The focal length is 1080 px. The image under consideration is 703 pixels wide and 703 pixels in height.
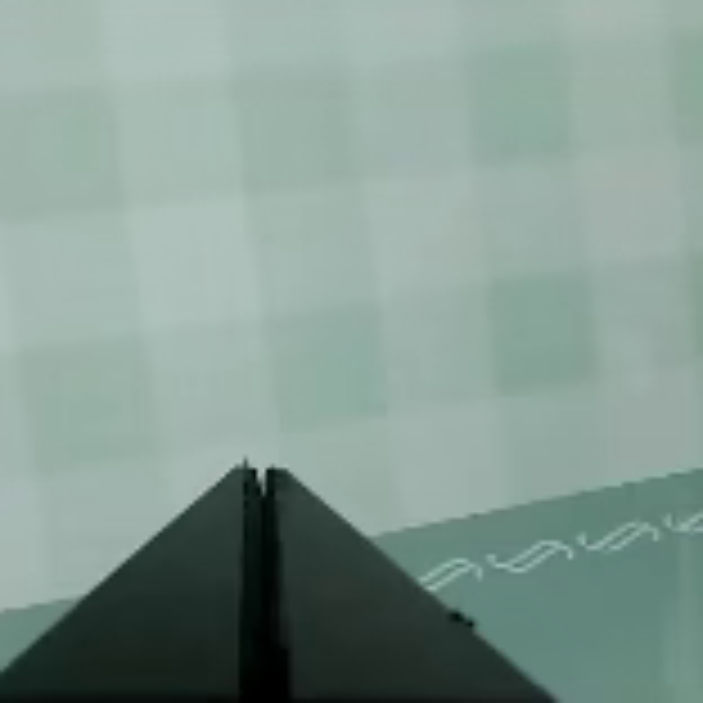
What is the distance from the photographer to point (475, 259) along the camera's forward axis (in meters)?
0.369

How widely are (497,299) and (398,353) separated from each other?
4.0 centimetres

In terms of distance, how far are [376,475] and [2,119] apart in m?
0.164

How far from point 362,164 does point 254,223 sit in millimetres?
41

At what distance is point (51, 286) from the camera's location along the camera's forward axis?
0.326 m

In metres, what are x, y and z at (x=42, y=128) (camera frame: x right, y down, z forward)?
(-0.093, -0.068, 0.322)

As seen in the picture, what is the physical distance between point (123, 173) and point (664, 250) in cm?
19.2

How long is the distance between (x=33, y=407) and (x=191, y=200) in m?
0.081

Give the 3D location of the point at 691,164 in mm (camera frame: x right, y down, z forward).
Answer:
(121, -67, 394)

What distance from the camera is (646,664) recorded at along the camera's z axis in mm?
396

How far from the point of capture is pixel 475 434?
37.3 cm

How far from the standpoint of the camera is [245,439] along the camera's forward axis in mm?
347

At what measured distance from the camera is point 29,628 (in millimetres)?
329

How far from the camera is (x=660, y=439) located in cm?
39.5

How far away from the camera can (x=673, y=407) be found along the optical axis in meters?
0.396

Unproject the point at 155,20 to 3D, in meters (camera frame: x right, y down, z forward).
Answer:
(-0.060, -0.102, 0.330)

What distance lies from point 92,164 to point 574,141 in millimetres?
165

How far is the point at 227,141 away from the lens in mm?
340
